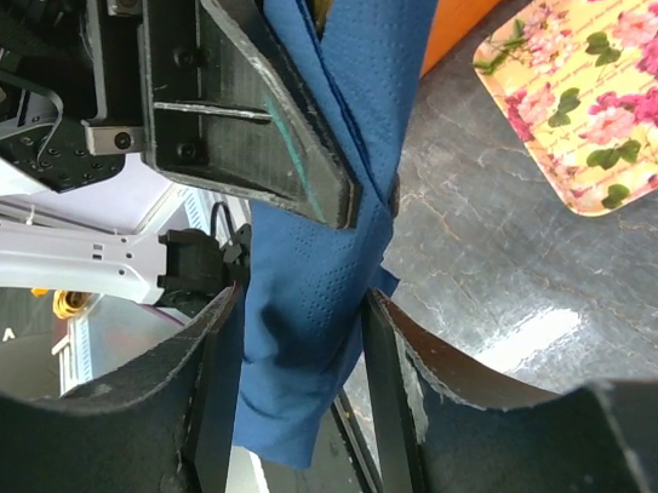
1. Is point (347, 193) in excess of 0.2 m from the lens? Return a boolean.
False
2. Give the 3D distance separating point (347, 193) and point (225, 320). In meters, please. No need to be exact.
0.04 m
3. How far from the camera would you say point (275, 345) is? In meters, please. No need to be exact.
Roughly 0.15 m.
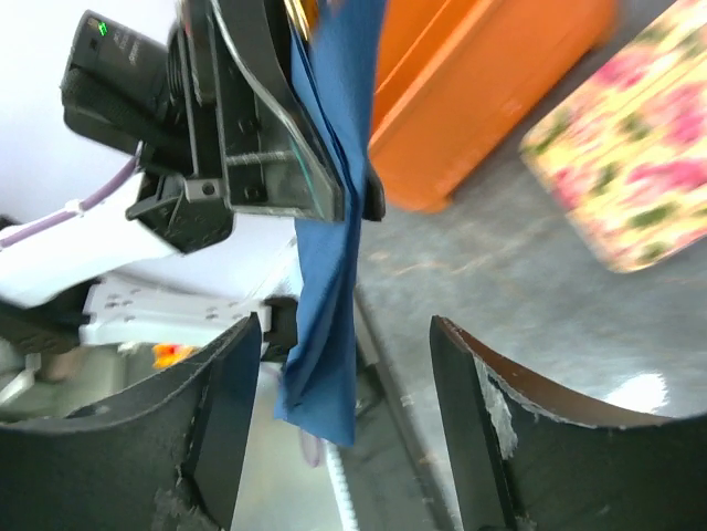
4. Is point (350, 229) in excess of 0.07 m from the lens? Return a boolean.
True
5. Give the 3D distance separating point (350, 229) and point (214, 516). In meters, please. No need to be exact.
0.09 m
6. How far from the camera would you say point (96, 184) is? In meters, please. No need to be exact.
Roughly 0.68 m.
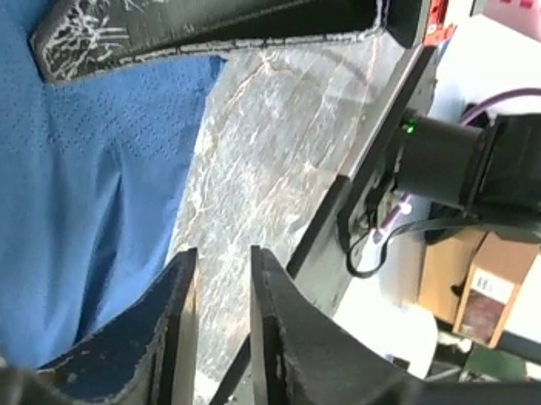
7. Is point (253, 160) in excess of 0.2 m from the lens? Return a boolean.
True
8. Give the 3D distance separating point (406, 2) and point (480, 180). In meters, please. No need to be exact.
0.33 m
9. How far from the camera would you say point (165, 157) is? In meters, please. No need to be exact.
Roughly 0.18 m.
